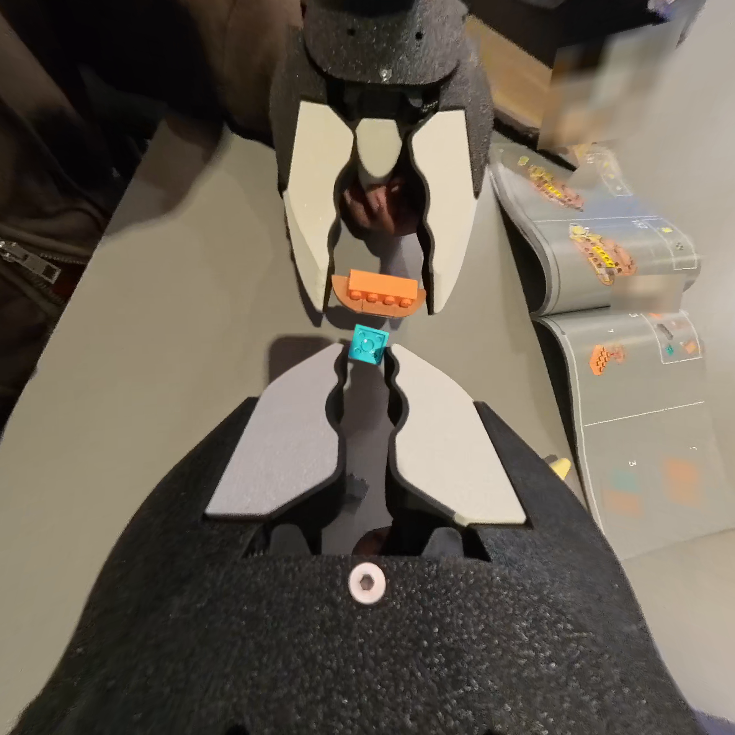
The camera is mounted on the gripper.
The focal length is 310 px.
Q1. How much deeper does point [641, 550] sit in the image than point [263, 534]?
A. 6 inches
B. 4 inches
C. 20 inches
D. 11 inches
A1. A

Q2. How much deeper does point [691, 212] sit in the image than point [176, 259]?
A. 3 inches
B. 2 inches
A2. A

Q3. How much deeper does point [136, 230] sit in the image than point [399, 378]?
A. 5 inches
B. 7 inches
A3. A

Q4. How far from the camera would you say point [688, 679] is?
A. 5 inches
B. 8 inches
A4. B

